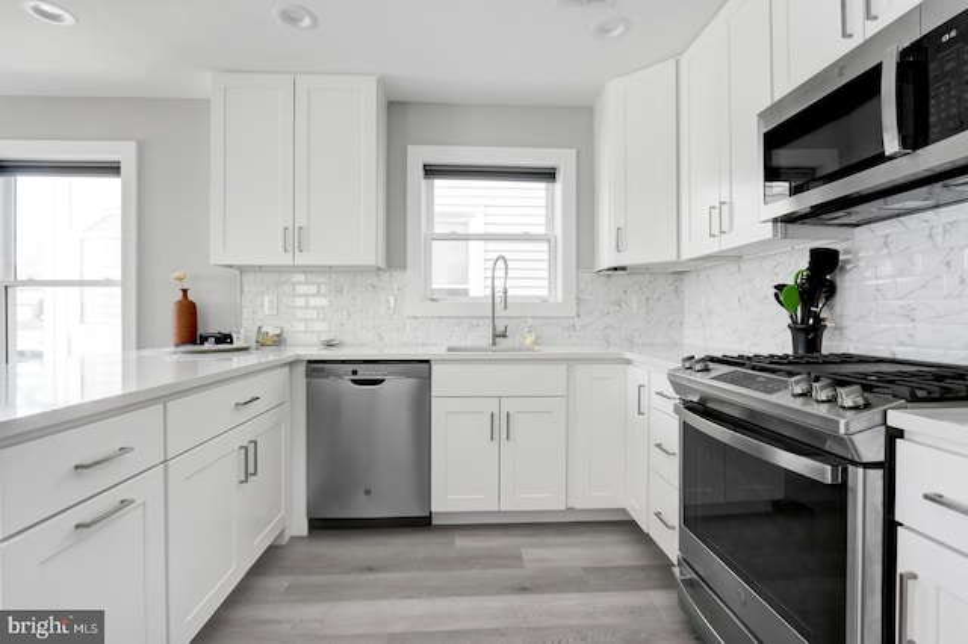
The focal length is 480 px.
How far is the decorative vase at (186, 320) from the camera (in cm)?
287.7
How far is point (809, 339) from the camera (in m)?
1.809
